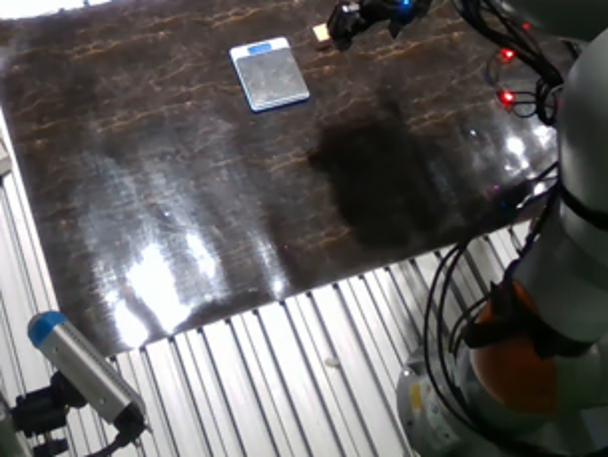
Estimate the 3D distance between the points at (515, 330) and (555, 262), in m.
0.09
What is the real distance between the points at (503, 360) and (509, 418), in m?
0.08
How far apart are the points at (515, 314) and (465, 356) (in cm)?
9.2
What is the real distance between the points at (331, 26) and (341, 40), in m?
0.03
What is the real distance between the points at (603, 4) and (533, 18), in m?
0.06
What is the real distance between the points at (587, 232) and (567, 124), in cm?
13.7
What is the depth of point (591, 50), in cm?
74.9
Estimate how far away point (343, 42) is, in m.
1.31
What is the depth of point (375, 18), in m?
1.25
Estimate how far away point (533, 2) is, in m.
0.85
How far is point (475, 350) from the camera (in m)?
0.99
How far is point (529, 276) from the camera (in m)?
0.94
